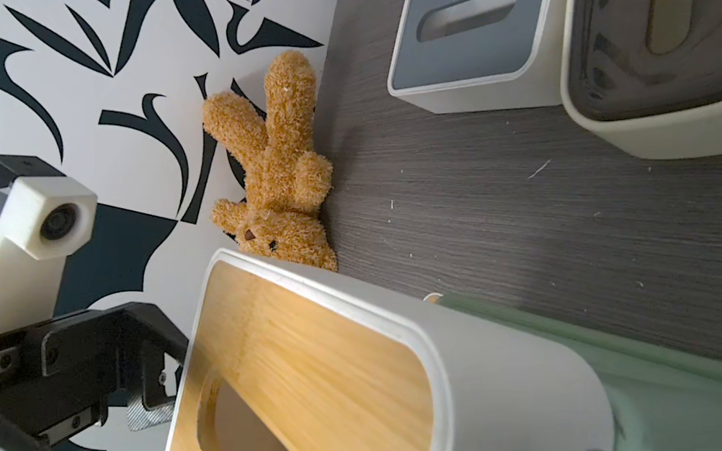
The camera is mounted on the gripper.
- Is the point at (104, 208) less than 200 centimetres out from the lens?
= yes
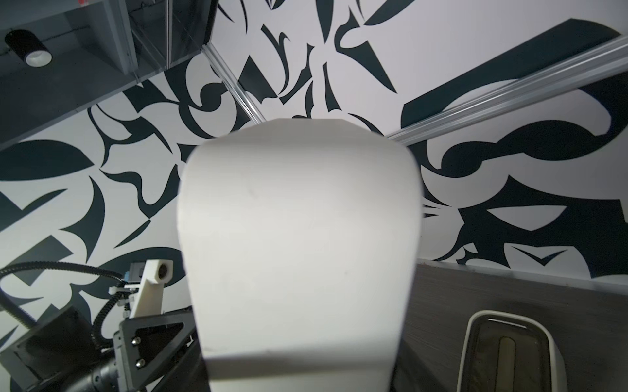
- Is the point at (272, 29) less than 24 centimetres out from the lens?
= no
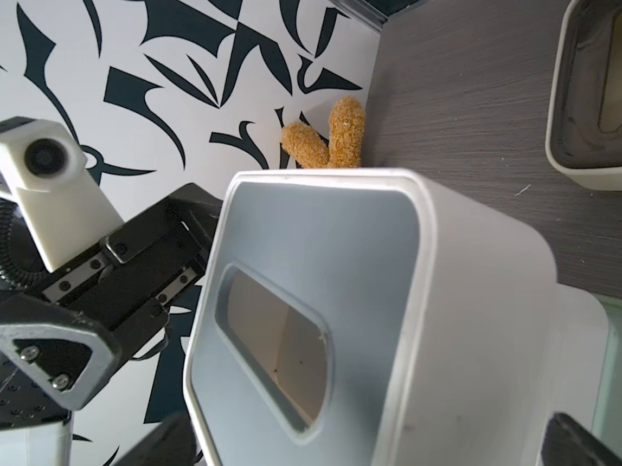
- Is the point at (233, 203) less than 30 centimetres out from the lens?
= yes
